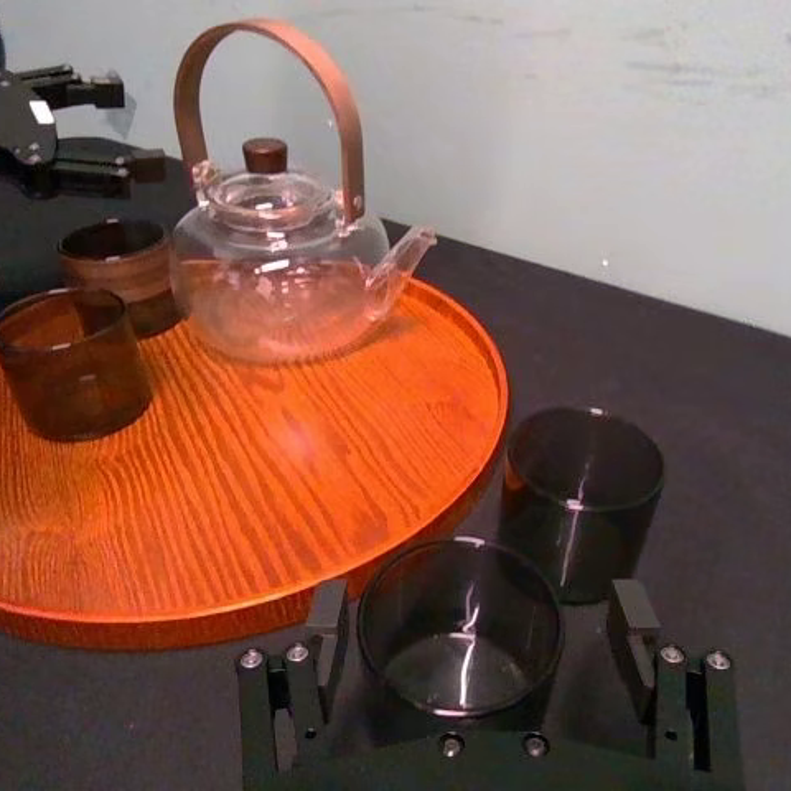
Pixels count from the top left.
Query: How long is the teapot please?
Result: 19.3 cm.
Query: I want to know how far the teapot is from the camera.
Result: 38.5 cm.
